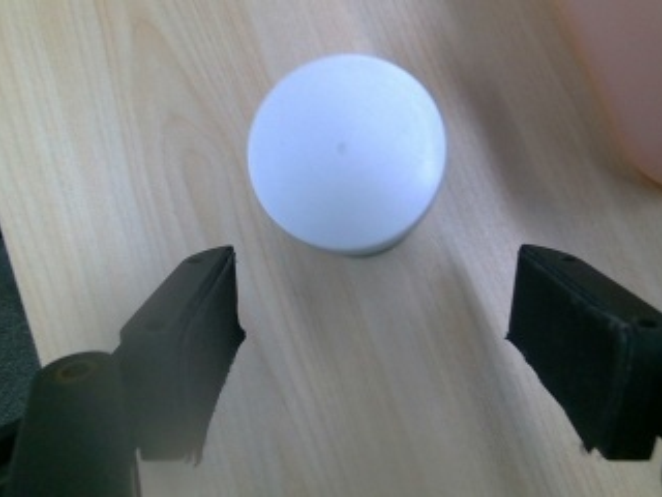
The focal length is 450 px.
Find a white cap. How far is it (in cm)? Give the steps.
Pixel: (346, 150)
Edge pixels: (315, 246), (378, 59)
Size in the image = √((378 − 315)² + (246 − 59)²) = 197 px
Real size ≈ 3.9 cm
Distance = focal length × real size ÷ size in the image = 450 × 3.9 ÷ 197 = 8.9 cm
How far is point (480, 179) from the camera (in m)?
0.140
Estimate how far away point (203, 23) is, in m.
0.153
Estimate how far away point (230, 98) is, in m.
0.150
